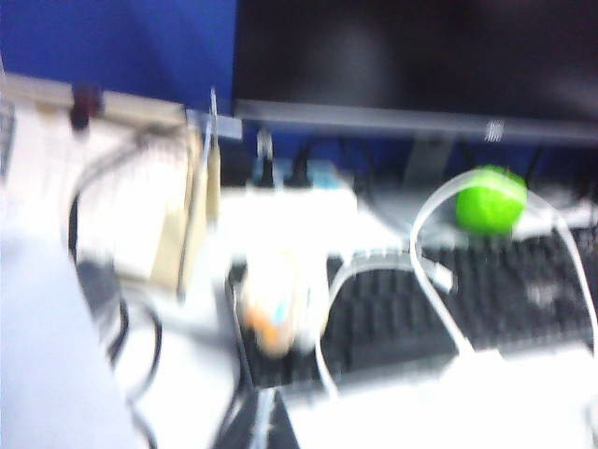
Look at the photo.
how far away is the surface at (471, 26) from the camera in this shot The camera is 428mm from the surface at (471, 26).
Find the distance between the surface at (212, 44) and the surface at (55, 357). My estimate is 402mm.
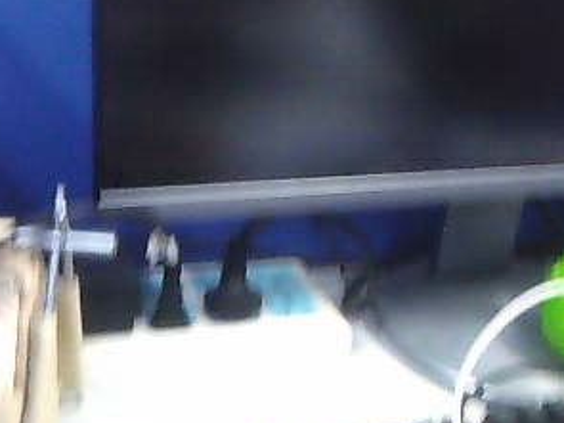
how far away is the surface at (540, 159) from the camera in this shot The camera is 536mm from the surface at (540, 159).
Find the distance between the surface at (167, 100) and the surface at (35, 391). My estimate is 157mm.
